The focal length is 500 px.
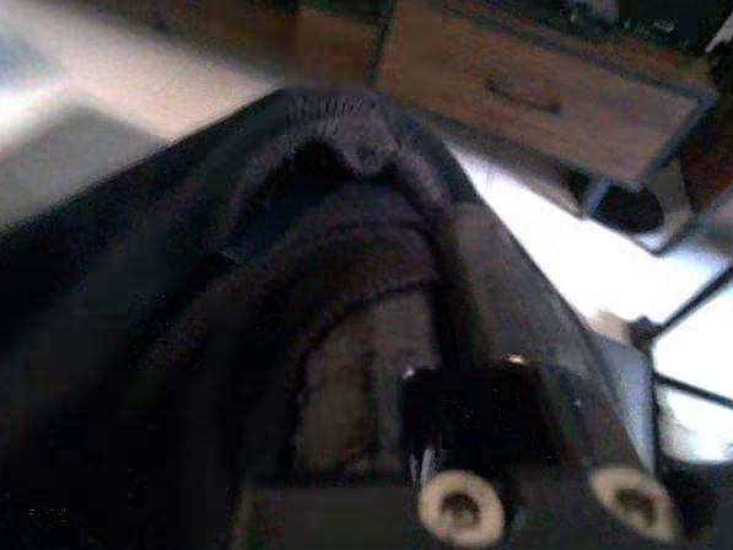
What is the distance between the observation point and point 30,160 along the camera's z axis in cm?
40.8

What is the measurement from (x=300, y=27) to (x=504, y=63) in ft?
1.62

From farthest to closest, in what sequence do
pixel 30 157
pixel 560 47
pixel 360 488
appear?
1. pixel 560 47
2. pixel 30 157
3. pixel 360 488

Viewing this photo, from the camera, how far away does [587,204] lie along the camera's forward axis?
1061mm

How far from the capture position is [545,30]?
33.86 inches

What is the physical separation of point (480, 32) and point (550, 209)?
0.45 m

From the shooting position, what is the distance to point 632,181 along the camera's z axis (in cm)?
95.7

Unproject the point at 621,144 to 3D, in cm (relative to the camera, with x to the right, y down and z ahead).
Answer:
(47.4, -24.3, 91.4)

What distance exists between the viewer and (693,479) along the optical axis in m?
0.06

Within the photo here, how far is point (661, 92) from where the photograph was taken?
0.84 meters

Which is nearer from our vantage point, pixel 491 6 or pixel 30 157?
pixel 30 157

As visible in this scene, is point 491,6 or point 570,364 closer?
point 570,364

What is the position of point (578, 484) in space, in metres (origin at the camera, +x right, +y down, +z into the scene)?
(0.025, 0.025, 0.059)

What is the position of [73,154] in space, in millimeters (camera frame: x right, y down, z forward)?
(-256, -105, 422)

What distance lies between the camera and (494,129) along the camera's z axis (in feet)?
3.15

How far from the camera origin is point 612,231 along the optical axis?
3.658ft

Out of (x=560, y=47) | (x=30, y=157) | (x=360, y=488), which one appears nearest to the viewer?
(x=360, y=488)

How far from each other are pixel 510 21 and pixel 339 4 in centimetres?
35.3

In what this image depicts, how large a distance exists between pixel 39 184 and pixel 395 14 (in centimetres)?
69.3

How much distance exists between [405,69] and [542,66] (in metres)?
0.24

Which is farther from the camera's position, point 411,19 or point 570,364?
point 411,19

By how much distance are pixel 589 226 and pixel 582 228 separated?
26 millimetres

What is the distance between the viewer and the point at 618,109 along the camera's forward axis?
2.871 feet
